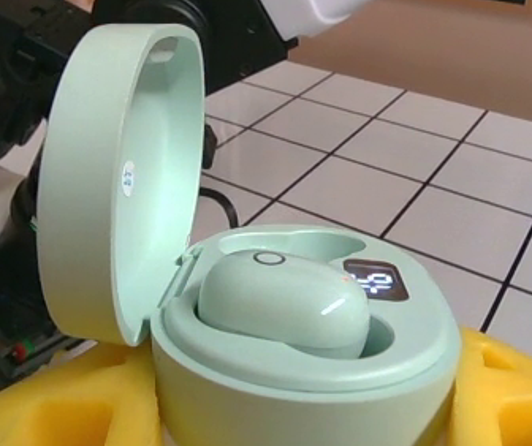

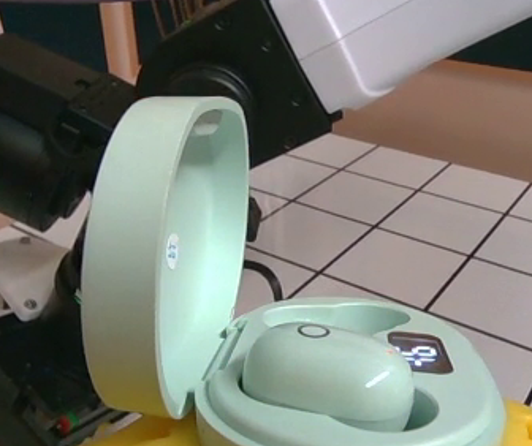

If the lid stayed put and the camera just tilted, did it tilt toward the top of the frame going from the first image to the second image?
yes
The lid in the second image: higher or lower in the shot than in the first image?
lower
